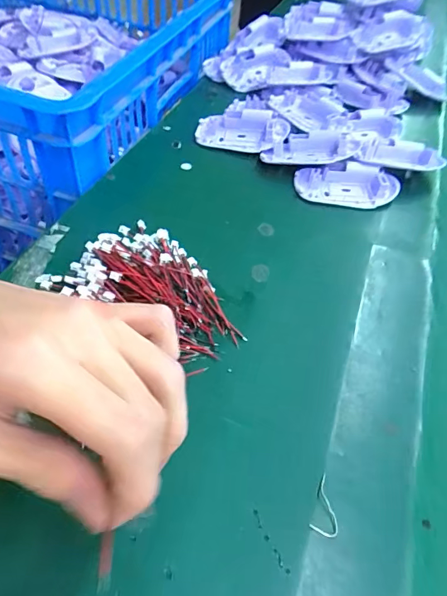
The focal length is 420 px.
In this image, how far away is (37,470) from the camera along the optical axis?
0.154 m

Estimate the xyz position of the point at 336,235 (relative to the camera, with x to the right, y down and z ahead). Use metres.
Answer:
(0.097, -0.053, 0.361)

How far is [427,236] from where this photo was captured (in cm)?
36.9

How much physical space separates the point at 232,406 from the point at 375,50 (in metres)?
0.492

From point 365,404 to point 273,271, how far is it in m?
0.120

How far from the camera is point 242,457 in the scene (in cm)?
23.4

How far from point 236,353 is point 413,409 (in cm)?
11.4

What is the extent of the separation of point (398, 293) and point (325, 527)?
7.14 inches

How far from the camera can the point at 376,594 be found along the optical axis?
197 millimetres

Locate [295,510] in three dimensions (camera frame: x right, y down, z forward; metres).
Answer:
(0.037, 0.110, 0.218)

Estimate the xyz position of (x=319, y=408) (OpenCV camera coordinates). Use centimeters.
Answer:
(5.9, 6.8, 25.8)

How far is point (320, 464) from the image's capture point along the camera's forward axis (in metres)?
0.234

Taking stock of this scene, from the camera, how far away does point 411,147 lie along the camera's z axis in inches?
16.49

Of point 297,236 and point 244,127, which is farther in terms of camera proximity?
point 244,127

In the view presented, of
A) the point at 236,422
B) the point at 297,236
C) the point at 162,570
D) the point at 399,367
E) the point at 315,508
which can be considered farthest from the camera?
the point at 297,236

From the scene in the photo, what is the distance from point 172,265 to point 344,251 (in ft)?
0.479

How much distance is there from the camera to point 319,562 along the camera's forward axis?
8.00 inches

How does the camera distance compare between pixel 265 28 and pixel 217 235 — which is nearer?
pixel 217 235

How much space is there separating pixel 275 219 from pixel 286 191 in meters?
0.046

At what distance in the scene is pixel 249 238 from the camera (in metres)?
0.354

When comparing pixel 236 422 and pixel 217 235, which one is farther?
pixel 217 235

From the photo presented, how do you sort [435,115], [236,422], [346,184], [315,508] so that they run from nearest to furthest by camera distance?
[315,508], [236,422], [346,184], [435,115]

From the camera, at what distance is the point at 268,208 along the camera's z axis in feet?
1.222
